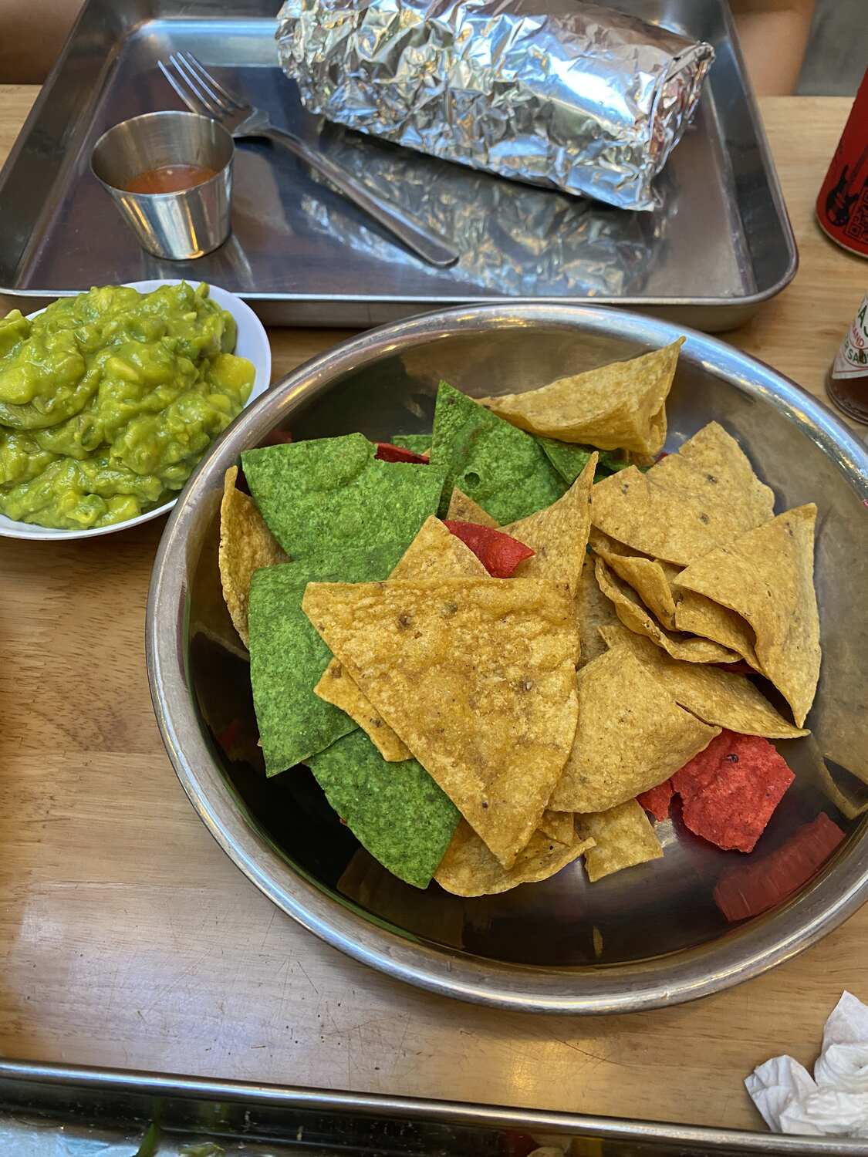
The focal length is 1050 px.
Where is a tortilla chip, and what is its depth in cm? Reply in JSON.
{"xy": [465, 685], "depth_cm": 31.6}
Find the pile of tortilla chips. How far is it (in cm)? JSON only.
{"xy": [525, 629], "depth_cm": 32.1}
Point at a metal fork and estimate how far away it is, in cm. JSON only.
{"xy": [326, 168], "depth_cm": 51.6}
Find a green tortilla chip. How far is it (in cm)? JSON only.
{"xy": [298, 652], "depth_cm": 32.3}
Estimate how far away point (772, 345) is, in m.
0.45
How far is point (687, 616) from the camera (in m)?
0.33
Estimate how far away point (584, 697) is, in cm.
32.3
